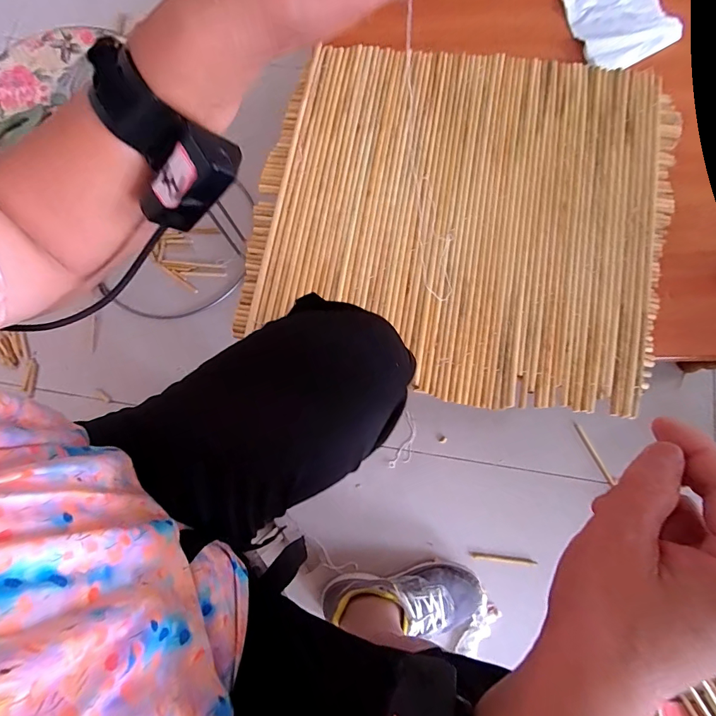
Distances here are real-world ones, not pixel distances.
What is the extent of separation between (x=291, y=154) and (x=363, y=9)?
392 mm

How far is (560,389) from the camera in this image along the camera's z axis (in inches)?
18.92

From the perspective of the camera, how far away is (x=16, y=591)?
186mm

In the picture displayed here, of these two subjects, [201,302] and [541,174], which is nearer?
[541,174]

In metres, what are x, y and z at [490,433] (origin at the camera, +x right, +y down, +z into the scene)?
(0.235, 0.133, 0.694)

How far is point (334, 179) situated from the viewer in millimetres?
548

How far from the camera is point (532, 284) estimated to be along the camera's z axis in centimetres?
50.3

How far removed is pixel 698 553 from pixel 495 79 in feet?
2.081

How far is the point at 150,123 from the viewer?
0.746 ft

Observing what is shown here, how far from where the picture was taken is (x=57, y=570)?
0.694ft

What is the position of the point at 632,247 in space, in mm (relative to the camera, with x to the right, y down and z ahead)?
(351, -142, 503)

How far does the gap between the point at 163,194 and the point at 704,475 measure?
0.317 meters

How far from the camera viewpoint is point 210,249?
2.656 feet

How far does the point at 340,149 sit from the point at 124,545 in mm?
533

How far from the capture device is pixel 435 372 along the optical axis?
483mm

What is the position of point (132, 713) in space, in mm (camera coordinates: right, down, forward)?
(-117, 184, 204)

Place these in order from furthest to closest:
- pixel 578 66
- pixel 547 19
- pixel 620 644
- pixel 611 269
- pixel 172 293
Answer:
pixel 172 293 → pixel 547 19 → pixel 578 66 → pixel 611 269 → pixel 620 644

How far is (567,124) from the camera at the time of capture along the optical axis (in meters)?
0.543

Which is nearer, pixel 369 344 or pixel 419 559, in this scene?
pixel 369 344

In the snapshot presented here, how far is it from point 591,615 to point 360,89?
654 millimetres

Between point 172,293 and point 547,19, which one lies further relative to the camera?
point 172,293

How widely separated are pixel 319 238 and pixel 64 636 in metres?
0.458

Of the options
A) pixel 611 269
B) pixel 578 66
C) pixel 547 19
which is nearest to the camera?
pixel 611 269
